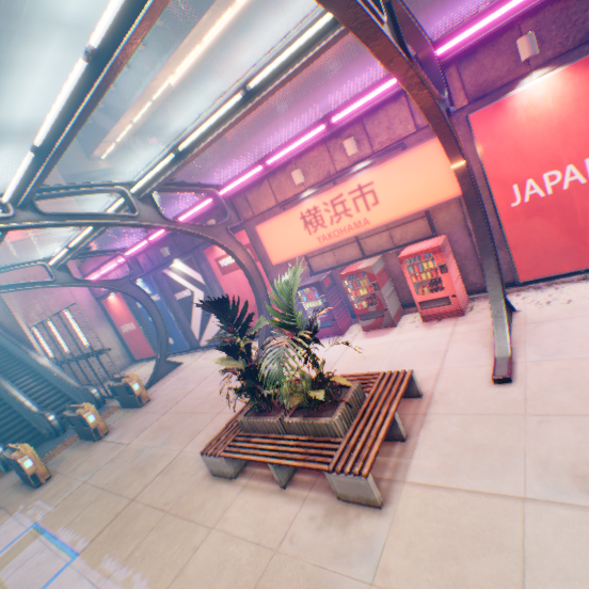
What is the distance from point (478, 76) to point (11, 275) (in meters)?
22.8

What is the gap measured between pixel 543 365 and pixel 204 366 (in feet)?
40.3

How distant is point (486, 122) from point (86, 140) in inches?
970

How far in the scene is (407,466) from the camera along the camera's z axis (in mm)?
5340

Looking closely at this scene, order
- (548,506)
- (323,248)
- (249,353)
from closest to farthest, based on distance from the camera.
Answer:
(548,506) → (249,353) → (323,248)

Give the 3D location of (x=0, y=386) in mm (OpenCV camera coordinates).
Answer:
(-14588, 4581, 16214)

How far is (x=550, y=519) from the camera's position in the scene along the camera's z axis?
3879 mm

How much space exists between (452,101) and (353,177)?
288cm

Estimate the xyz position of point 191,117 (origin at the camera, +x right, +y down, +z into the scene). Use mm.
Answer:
(-12344, -20992, 40654)

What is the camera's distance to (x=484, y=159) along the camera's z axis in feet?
27.6

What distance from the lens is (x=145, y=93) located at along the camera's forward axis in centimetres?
1909

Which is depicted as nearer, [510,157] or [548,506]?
[548,506]

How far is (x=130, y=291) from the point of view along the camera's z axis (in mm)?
15754

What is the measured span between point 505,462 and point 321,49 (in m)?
6.74

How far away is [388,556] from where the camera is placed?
4.18 metres

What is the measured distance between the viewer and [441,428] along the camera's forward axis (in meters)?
5.81

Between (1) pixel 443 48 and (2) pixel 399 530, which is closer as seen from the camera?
(2) pixel 399 530

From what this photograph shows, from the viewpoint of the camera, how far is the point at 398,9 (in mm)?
5767

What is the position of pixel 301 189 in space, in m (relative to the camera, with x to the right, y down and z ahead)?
(0.20, -3.41, 11.22)

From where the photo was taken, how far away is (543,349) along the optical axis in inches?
261

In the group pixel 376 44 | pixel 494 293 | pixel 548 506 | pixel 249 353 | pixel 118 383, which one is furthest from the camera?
pixel 118 383

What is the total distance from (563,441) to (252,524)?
4737mm

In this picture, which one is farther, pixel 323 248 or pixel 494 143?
pixel 323 248
